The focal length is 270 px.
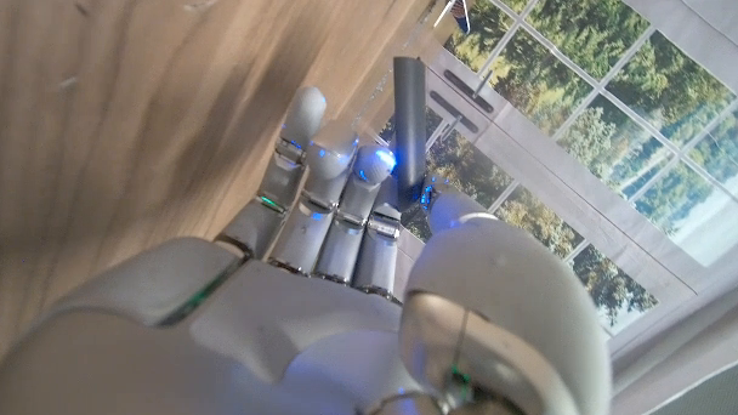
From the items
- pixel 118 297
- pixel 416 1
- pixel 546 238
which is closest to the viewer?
pixel 118 297

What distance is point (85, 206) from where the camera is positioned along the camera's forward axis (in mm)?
105

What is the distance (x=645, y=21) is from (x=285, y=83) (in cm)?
67.0

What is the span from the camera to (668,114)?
497 millimetres

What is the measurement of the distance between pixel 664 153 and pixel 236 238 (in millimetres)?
745

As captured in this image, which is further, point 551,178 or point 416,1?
point 551,178

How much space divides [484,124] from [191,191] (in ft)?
1.80

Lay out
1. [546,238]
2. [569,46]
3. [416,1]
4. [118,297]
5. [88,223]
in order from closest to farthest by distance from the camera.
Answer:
[118,297], [88,223], [416,1], [569,46], [546,238]

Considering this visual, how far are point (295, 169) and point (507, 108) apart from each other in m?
0.56

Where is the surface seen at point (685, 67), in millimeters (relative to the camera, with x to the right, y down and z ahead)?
(564, -231, 480)

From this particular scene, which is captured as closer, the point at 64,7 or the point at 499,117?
the point at 64,7

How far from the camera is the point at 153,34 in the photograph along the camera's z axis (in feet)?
0.28

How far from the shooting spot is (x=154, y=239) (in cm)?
15.6

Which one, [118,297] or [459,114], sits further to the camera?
[459,114]

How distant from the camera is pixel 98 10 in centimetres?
7.1

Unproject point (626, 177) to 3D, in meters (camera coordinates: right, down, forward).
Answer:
(0.511, -0.054, 0.530)

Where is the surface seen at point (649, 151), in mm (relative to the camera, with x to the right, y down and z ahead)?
(540, -100, 514)

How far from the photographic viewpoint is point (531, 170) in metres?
0.56

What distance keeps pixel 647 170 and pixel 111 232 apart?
772 mm

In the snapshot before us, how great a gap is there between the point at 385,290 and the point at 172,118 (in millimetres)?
108

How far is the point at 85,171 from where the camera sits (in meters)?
0.10

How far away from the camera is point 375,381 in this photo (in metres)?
0.06

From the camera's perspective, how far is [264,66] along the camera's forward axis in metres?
0.14
